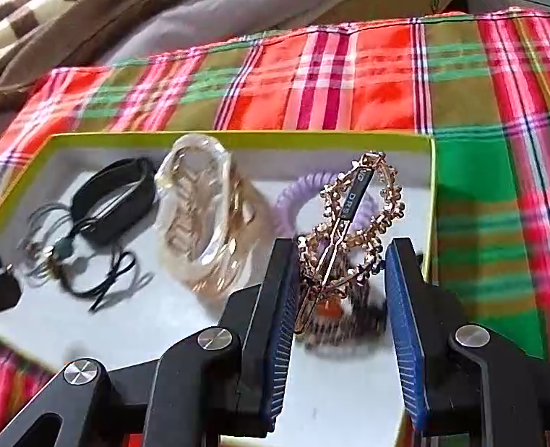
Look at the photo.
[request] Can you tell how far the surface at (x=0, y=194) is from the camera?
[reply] About 34.2 cm.
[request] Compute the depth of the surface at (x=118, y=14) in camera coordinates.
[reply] Estimated at 53.2 cm.
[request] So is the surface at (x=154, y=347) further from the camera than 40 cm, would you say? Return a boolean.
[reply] False
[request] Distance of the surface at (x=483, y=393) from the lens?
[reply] Looks like 6.5 cm.
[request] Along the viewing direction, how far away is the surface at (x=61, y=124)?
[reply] 36.4 cm, roughly.
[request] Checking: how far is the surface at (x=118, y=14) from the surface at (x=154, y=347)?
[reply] Around 48.9 cm, point to point.
